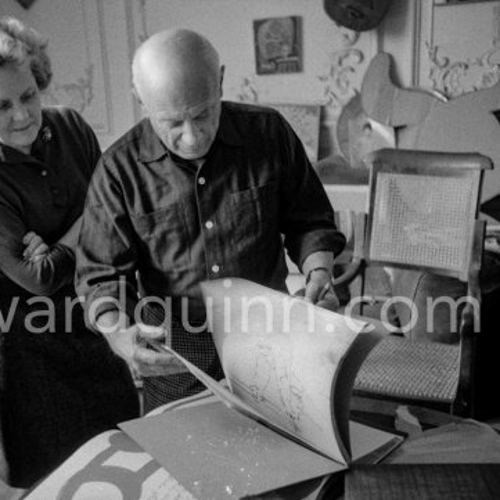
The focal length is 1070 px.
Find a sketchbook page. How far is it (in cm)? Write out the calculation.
Pixel: (281, 358)
Endpoints: (226, 279), (348, 459)
Span in the image = sqrt((348 - 226)^2 + (459 - 279)^2) = 217 px
Actual span ≈ 38.8 cm
Depth = focal length * actual span / span in the image = 1070 * 38.8 / 217 = 191.3 cm
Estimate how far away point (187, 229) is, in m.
2.42
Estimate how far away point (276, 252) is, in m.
2.48
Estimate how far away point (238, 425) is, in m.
2.08
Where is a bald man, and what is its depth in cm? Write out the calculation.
Pixel: (195, 215)
Endpoints: (154, 406), (212, 46)
Span in the image = sqrt((212 - 154)^2 + (406 - 46)^2) = 365 px
Actual span ≈ 82.2 cm
Depth = focal length * actual span / span in the image = 1070 * 82.2 / 365 = 241.0 cm
